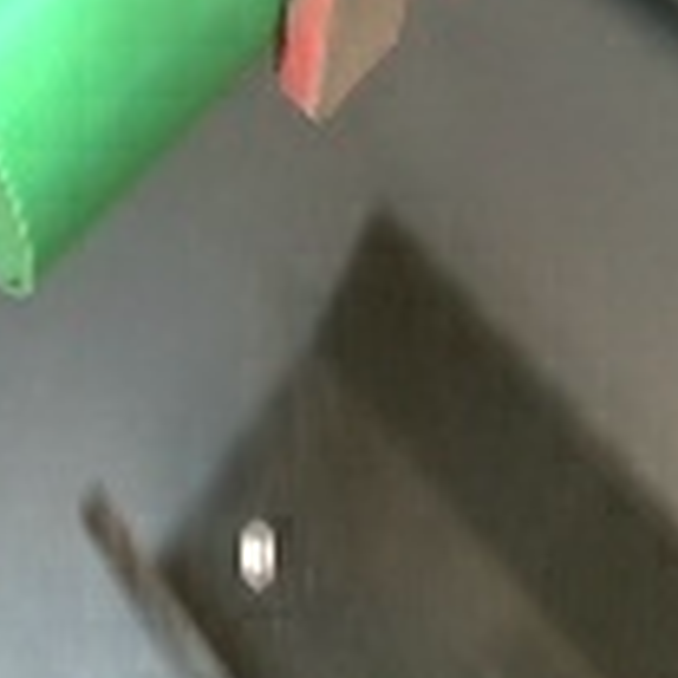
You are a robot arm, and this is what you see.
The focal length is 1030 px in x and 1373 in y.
Of the spot at x=101, y=537 and the spot at x=537, y=127, which lies nearer to the camera?
a: the spot at x=537, y=127
b: the spot at x=101, y=537
b: the spot at x=101, y=537
Of the spot at x=55, y=192 and the spot at x=231, y=446, which lies nearer to the camera?
a: the spot at x=231, y=446
b: the spot at x=55, y=192
b: the spot at x=55, y=192
Looking at this photo, what's the depth of the spot at x=413, y=322?
a: 16.7 centimeters
b: 91.4 centimeters
c: 29.4 centimeters
d: 51.8 centimeters
c: 29.4 centimeters
What is the distance between the camera and the spot at x=231, y=479?
a: 63.6 centimeters
b: 30.2 centimeters
b: 30.2 centimeters
